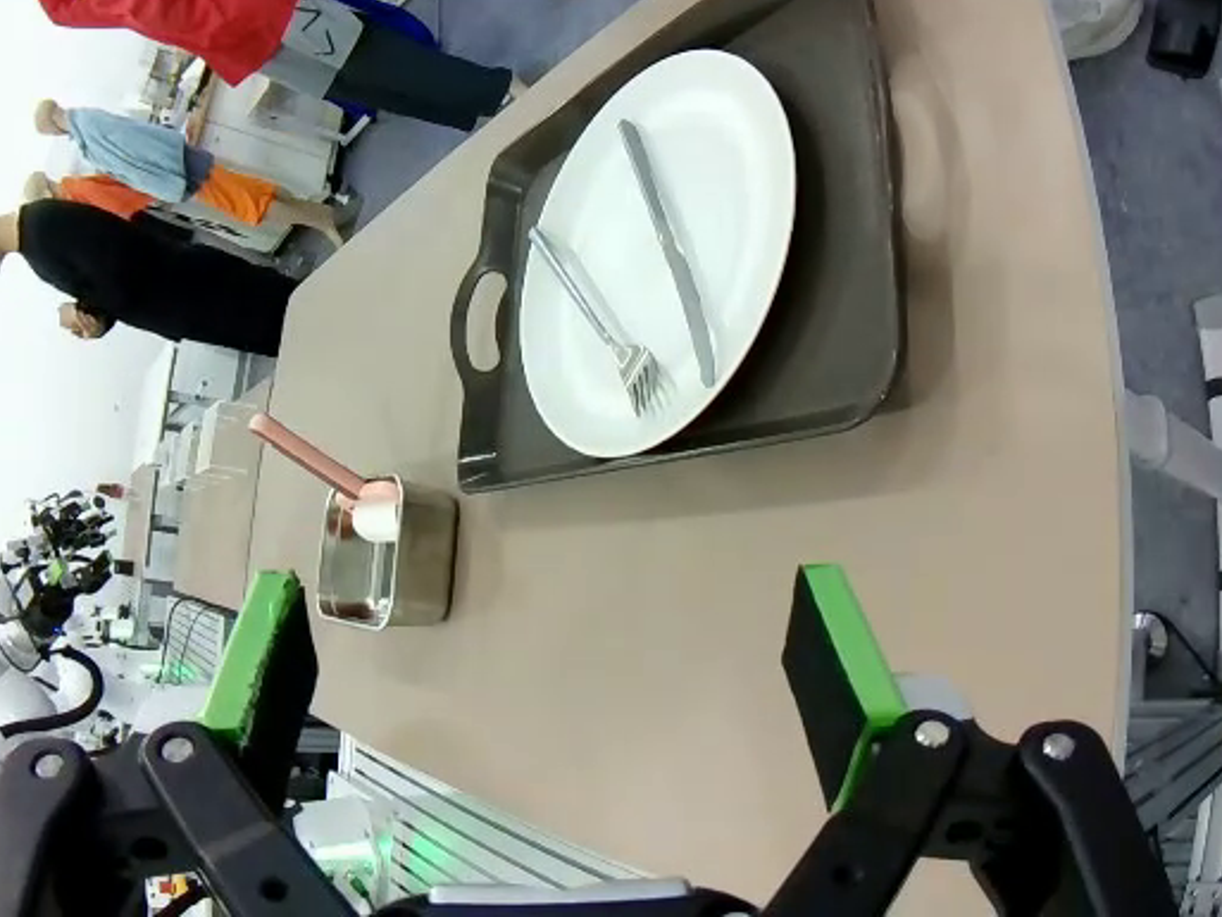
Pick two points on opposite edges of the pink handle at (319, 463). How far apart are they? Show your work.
Physical size ~ 10.8 cm
Edges: (254, 420), (361, 491)
Apparent size = sqrt((361 - 254)**2 + (491 - 420)**2) = 128 px
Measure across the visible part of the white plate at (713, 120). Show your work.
Physical size ~ 25.5 cm
Edges: (579, 451), (736, 57)
Apparent size = sqrt((736 - 579)**2 + (451 - 57)**2) = 424 px
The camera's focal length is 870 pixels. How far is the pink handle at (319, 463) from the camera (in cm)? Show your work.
Distance = focal length * physical size / apparent size = 870 * 10.8 / 128 = 73.4 cm
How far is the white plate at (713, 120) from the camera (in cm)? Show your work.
Distance = focal length * physical size / apparent size = 870 * 25.5 / 424 = 52.3 cm
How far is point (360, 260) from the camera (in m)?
1.044
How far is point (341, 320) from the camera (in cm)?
106.3
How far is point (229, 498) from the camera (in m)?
2.193
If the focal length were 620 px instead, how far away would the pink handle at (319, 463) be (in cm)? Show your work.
Distance = focal length * physical size / apparent size = 620 * 10.8 / 128 = 52.3 cm
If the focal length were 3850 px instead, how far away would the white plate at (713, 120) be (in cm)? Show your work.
Distance = focal length * physical size / apparent size = 3850 * 25.5 / 424 = 231.5 cm
